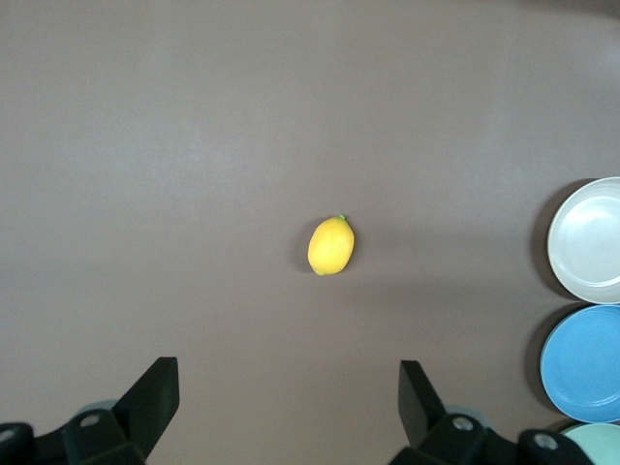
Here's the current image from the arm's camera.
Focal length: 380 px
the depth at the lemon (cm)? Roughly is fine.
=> About 53 cm.
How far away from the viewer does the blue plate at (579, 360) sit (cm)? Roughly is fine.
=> About 62 cm.
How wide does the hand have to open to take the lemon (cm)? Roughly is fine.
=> About 6 cm.
